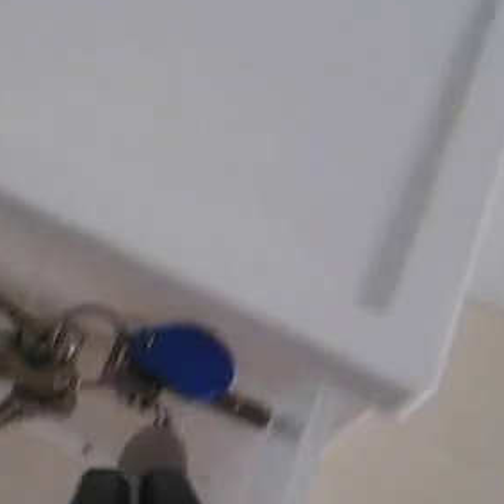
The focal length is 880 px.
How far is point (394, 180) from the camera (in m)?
0.269
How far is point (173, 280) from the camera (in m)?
0.241
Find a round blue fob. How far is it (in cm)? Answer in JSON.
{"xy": [182, 355], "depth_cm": 29.3}
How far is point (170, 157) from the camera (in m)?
0.258
